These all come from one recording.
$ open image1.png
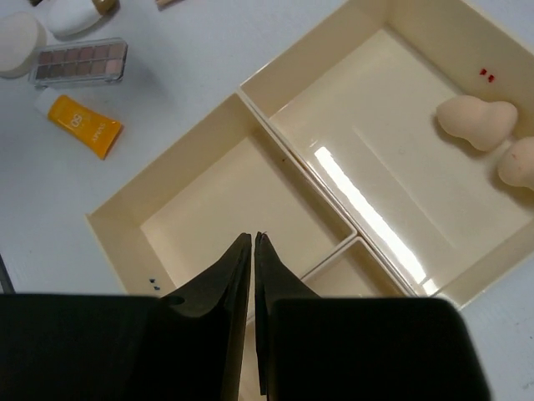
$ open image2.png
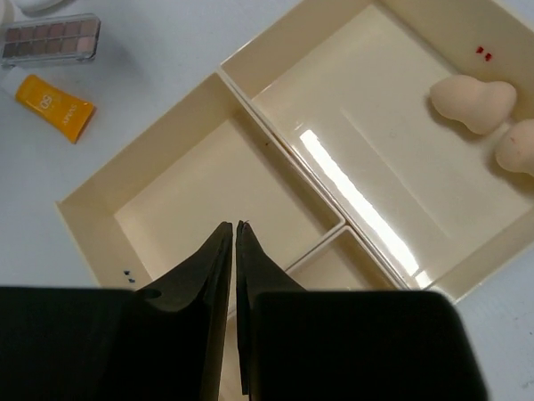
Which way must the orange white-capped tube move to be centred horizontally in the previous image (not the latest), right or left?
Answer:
Right
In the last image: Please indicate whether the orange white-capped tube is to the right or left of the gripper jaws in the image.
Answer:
Left
